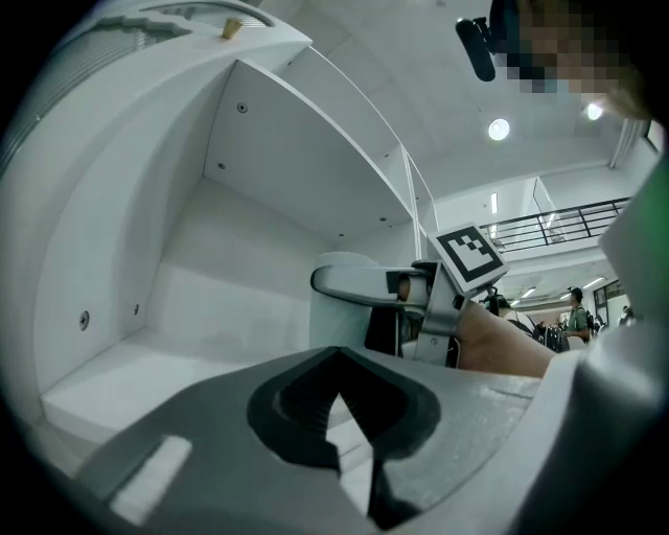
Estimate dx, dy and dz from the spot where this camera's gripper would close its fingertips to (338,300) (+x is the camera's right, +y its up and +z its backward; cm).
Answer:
(-0.5, 2.1, -4.5)

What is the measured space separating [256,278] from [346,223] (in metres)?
0.236

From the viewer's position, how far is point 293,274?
0.363 metres

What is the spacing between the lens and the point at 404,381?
0.059 metres

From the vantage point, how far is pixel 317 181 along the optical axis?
253 mm

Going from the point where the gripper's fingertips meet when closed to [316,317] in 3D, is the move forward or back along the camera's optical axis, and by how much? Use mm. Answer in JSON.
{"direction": "forward", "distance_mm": 55}

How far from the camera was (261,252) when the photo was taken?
1.039ft

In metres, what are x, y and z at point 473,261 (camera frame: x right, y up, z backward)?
(0.123, 0.005, -0.115)

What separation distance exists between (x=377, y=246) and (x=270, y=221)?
257 mm

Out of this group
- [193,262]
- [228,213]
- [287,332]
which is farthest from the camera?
[287,332]

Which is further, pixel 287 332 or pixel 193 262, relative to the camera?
pixel 287 332

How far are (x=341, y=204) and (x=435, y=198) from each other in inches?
207.45

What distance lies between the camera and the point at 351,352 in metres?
0.099

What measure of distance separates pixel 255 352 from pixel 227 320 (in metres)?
0.086

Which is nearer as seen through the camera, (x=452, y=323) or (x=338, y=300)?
(x=452, y=323)

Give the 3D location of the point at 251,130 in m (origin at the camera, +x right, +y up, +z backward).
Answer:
(-0.117, 0.193, -0.162)

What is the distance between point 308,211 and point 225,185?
0.190m

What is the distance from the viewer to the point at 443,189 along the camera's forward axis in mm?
3799

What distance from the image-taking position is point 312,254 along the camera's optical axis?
1.340 feet

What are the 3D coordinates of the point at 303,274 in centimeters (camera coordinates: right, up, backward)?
(-7.9, -1.6, -38.2)

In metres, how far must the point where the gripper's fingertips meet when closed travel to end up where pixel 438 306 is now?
0.078

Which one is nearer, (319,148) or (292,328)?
(319,148)

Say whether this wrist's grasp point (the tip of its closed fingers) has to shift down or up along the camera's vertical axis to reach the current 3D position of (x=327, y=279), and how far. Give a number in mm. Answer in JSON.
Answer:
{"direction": "up", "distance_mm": 43}

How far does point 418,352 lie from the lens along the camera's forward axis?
0.120 meters

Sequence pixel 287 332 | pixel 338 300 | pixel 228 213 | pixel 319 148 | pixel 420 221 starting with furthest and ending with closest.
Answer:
pixel 420 221 > pixel 287 332 > pixel 228 213 > pixel 319 148 > pixel 338 300

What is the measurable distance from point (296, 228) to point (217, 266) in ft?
0.665

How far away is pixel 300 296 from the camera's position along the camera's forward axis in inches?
14.46
